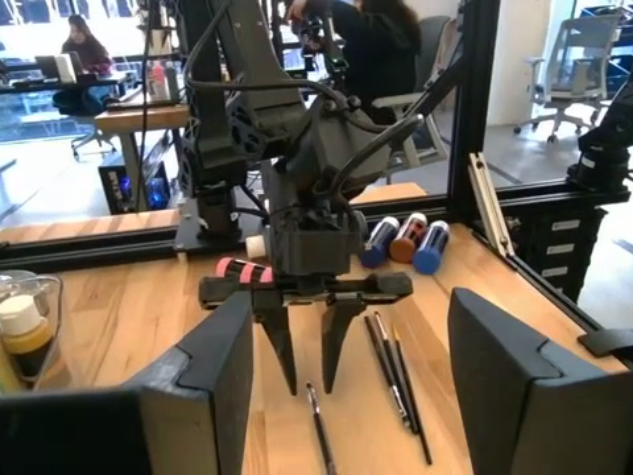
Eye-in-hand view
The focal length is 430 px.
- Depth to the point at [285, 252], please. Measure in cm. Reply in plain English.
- The range from the camera to the point at [285, 252] is 33 cm.
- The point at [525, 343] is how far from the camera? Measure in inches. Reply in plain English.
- The distance between the lens and the point at [525, 343] is 3 in.
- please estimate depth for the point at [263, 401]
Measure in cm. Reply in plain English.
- In this image, the depth of the point at [263, 401] is roughly 36 cm.
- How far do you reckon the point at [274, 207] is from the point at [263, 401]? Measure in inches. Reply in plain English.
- The distance separating the point at [274, 207] and the point at [263, 401] is roughly 7 in.
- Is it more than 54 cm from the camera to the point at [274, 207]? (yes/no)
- No
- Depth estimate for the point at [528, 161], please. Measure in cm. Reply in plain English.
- The z-distance from the camera to the point at [528, 161] is 340 cm.
